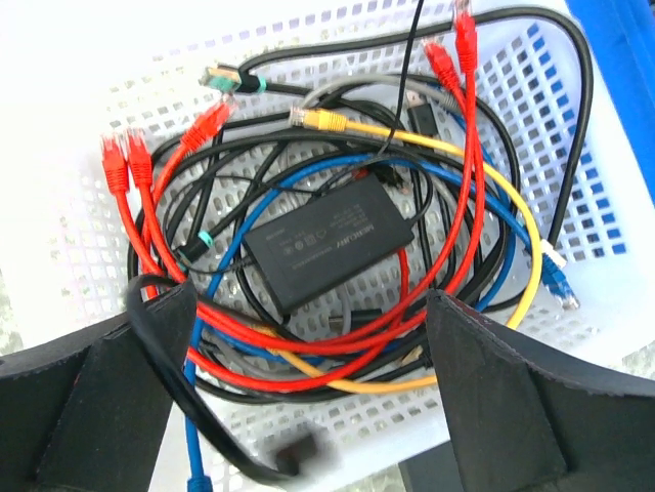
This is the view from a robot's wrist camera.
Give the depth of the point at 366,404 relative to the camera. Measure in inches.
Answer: 9.6 in
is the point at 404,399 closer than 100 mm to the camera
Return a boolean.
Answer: False
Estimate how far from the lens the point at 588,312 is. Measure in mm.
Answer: 263 mm
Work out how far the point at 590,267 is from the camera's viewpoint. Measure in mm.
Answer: 275 mm
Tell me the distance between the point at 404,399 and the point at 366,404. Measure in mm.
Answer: 23 mm
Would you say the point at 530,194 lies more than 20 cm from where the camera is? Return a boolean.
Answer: True
